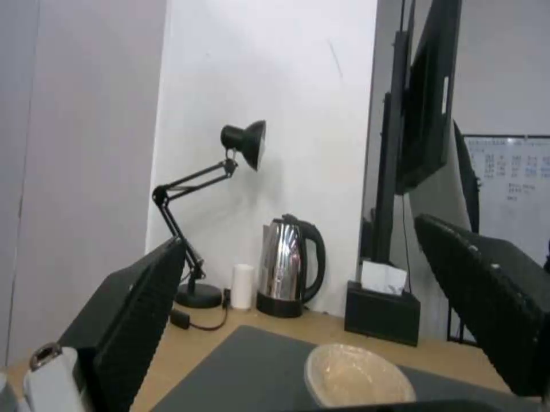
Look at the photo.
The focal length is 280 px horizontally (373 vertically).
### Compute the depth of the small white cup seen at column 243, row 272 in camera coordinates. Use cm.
82.1 centimetres

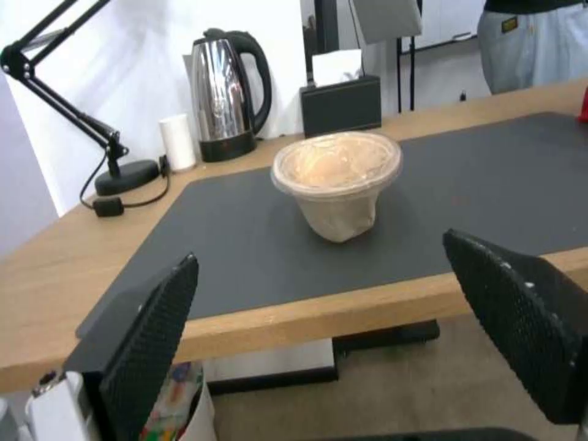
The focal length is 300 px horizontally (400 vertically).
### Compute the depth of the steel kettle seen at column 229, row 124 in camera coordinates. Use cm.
72.5 centimetres

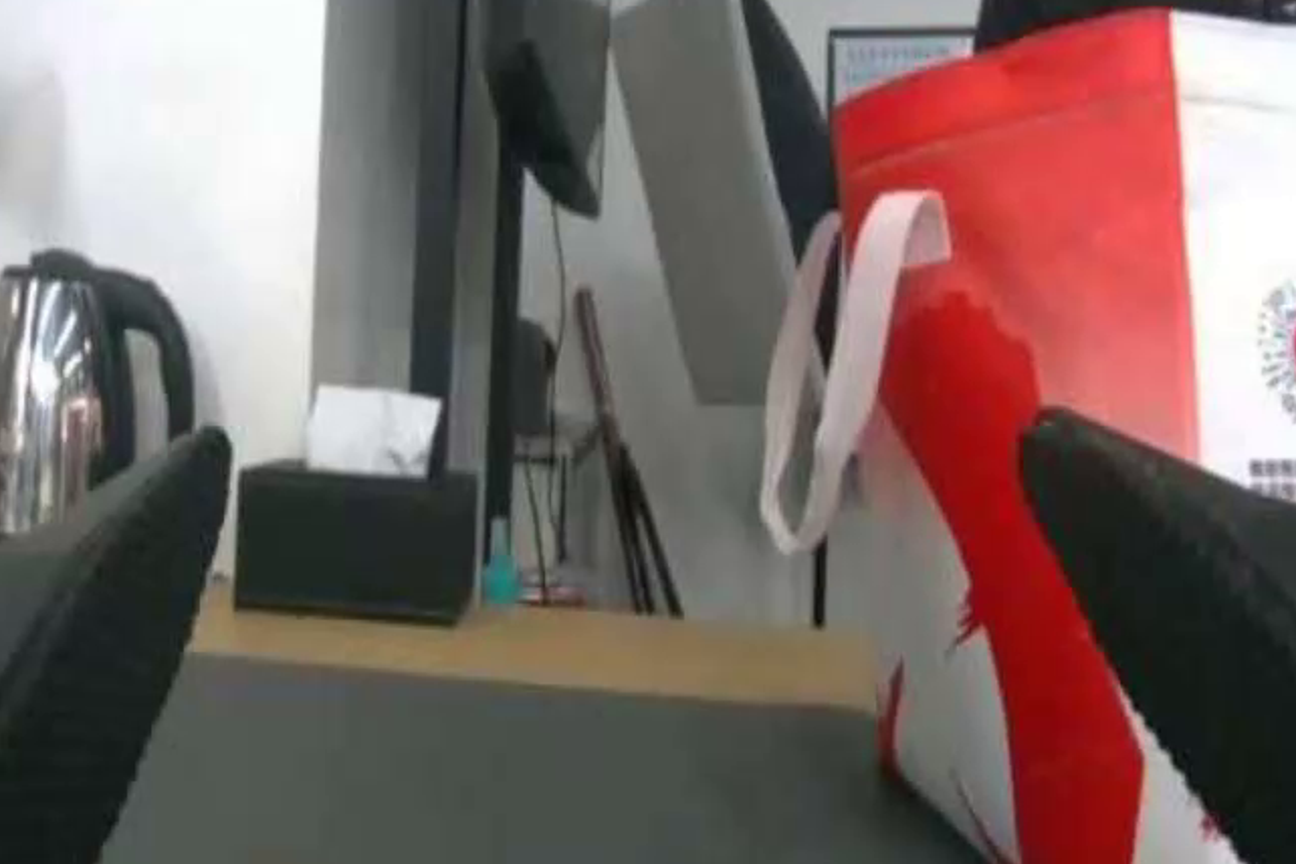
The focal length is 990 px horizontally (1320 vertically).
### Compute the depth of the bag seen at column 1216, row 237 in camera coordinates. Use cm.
34.4 centimetres

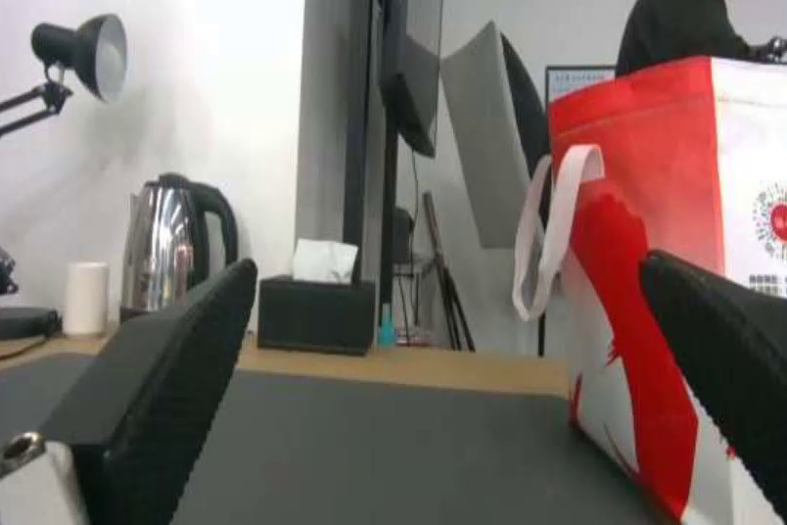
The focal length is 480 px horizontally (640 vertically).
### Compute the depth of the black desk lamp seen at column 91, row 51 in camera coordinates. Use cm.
80.1 centimetres

